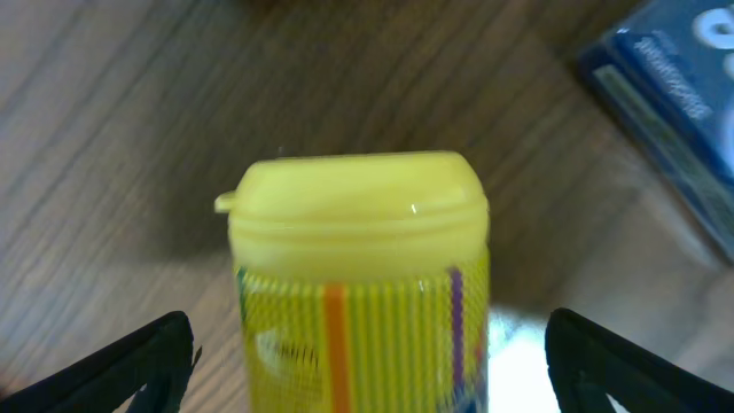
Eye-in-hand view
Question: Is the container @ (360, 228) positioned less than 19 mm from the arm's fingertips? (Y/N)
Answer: N

